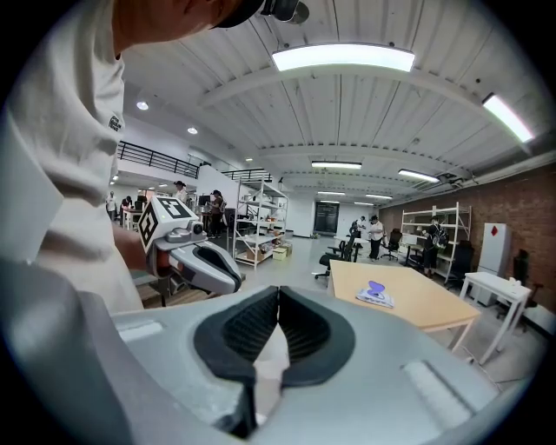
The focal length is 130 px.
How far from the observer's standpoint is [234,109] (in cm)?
181.1

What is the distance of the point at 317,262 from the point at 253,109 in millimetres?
3962

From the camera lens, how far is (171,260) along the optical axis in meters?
0.144

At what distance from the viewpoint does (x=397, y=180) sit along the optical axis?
3.704 metres

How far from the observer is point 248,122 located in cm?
216.8

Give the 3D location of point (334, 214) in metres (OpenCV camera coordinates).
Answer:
(2.705, -0.359, 6.008)

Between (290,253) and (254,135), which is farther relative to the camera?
(290,253)

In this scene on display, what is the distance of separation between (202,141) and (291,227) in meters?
7.185

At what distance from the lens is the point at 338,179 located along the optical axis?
449.3 centimetres

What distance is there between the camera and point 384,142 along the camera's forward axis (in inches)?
80.47

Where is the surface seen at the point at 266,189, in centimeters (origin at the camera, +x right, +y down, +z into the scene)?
(-32.9, -85.6, 335.1)

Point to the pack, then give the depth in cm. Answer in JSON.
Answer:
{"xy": [376, 295], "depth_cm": 59.8}

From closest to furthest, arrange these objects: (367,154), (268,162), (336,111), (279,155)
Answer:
(336,111), (367,154), (279,155), (268,162)

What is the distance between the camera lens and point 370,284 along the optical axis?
2.274 ft

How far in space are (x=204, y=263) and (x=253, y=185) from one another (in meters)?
3.030

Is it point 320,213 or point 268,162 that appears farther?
point 320,213

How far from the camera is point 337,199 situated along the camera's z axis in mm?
5842

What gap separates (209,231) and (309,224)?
4.230 meters
